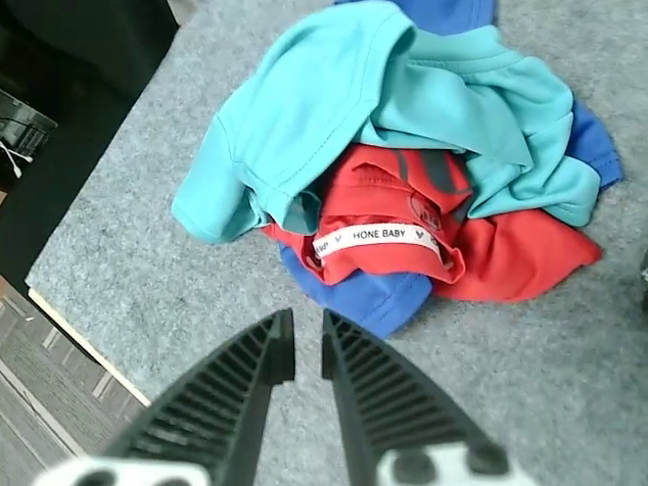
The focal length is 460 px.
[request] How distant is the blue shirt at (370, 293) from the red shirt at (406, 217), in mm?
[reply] 52
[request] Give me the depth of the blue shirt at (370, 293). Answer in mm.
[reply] 262
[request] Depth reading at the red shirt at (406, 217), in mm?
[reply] 236
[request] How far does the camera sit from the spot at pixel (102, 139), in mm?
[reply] 829
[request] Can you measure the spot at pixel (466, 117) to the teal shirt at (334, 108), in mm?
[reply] 70
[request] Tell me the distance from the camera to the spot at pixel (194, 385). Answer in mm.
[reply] 98
